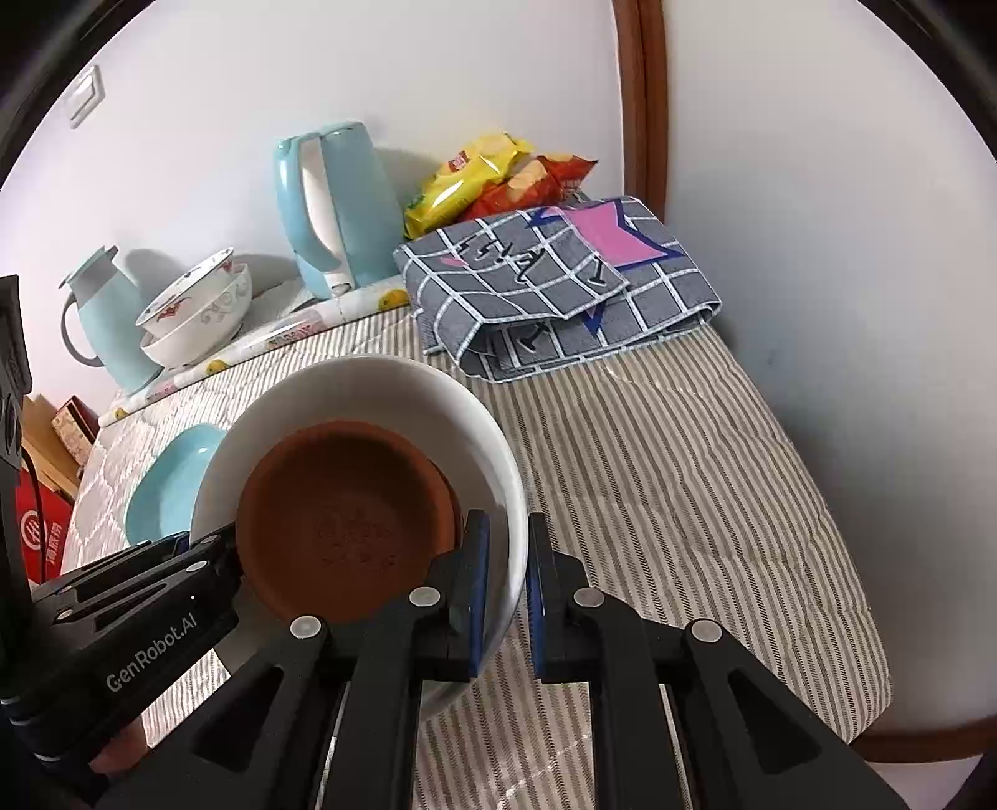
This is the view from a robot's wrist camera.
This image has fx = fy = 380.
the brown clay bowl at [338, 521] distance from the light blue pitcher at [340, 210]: 36 centimetres
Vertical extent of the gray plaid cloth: 7 centimetres
